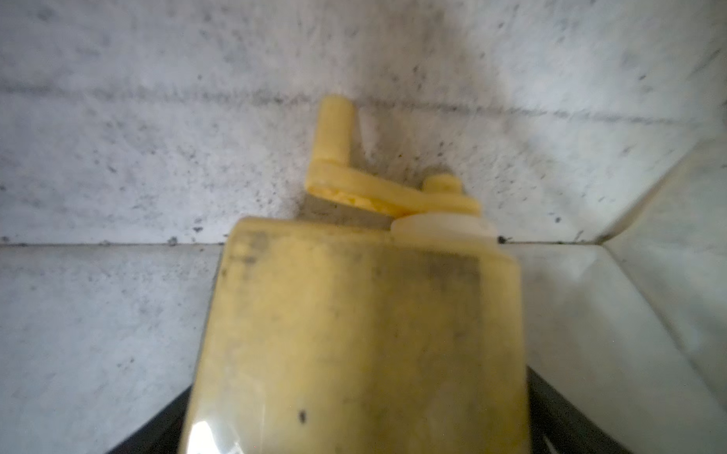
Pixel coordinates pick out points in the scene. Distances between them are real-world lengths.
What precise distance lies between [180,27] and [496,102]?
9.1 centimetres

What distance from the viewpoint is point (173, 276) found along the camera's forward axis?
0.109 metres

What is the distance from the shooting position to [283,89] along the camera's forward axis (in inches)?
3.04

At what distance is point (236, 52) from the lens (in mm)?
70

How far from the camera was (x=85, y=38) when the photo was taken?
0.065 metres

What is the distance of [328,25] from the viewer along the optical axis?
0.220 ft

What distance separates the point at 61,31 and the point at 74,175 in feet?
0.161

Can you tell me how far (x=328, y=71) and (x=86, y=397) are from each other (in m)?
0.131

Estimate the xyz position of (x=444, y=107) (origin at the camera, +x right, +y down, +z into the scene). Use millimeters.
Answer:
(27, -36, 85)

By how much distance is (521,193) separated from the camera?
111mm

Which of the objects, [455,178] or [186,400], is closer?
[186,400]

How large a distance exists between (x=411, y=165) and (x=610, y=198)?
0.310ft

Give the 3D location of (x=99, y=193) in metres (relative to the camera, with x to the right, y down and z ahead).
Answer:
(-0.098, -0.012, 0.099)

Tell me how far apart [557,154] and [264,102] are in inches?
4.19

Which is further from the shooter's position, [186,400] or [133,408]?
[133,408]

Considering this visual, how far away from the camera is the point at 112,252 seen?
11.0 centimetres

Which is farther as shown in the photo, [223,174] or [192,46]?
[223,174]

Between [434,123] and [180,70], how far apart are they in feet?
0.251

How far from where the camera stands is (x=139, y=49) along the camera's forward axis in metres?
0.067

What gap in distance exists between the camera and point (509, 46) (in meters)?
0.073

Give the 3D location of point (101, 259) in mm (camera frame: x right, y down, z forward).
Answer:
(-107, 12, 109)
